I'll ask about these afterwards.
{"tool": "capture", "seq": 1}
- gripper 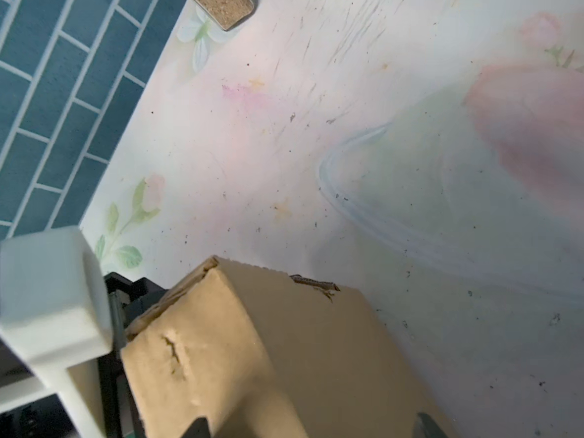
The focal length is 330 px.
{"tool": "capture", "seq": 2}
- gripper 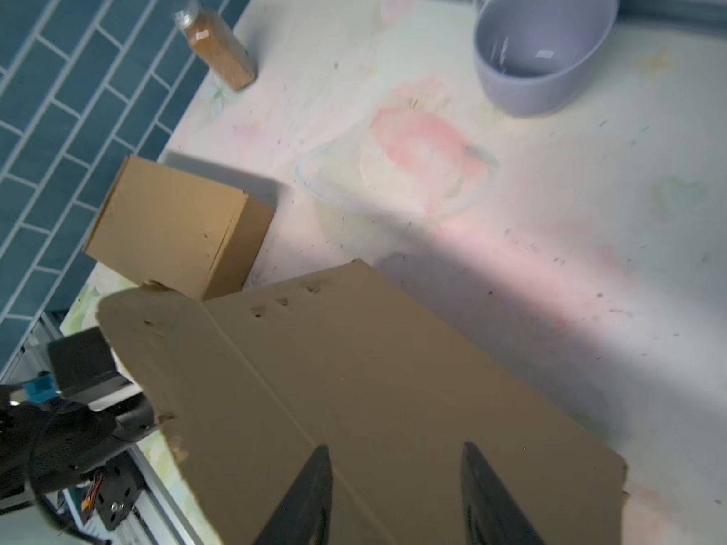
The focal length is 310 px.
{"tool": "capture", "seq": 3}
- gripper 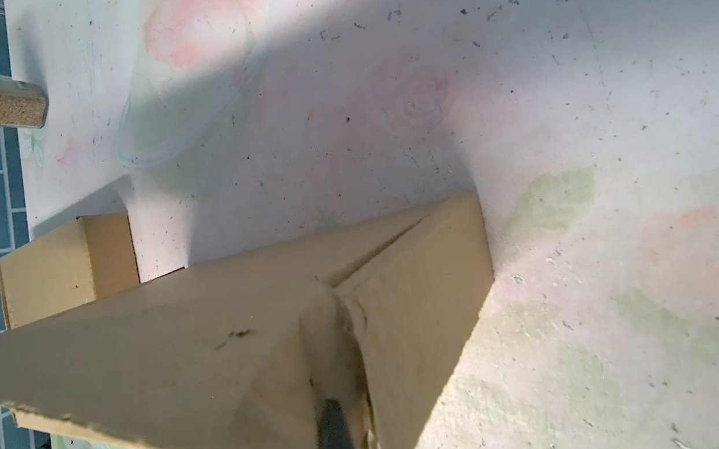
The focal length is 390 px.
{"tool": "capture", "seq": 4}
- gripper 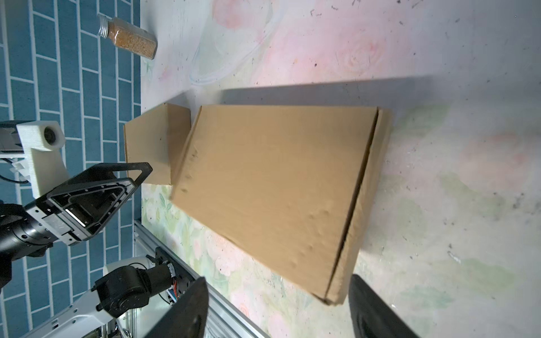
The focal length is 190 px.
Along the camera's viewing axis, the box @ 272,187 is 21.0 cm out.
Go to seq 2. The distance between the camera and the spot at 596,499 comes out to 16.2 cm.
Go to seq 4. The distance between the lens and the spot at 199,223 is 44.0 cm.
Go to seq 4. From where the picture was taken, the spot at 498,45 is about 15.4 cm away.
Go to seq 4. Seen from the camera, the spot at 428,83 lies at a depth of 18.2 cm.
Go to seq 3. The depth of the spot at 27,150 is 55.6 cm.
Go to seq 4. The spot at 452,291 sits 17.8 cm from the camera.
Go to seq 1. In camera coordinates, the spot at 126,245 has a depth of 43.1 cm.
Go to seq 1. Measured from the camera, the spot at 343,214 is 28.1 cm away.
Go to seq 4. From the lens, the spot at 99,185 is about 24.2 cm away.
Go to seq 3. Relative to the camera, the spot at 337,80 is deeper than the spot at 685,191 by 8.0 cm.
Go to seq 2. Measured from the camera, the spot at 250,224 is 42.2 cm away.
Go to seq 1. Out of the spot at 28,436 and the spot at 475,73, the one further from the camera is the spot at 475,73.
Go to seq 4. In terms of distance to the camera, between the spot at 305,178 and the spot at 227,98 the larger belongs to the spot at 227,98.
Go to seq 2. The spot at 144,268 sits 45.4 cm from the camera.
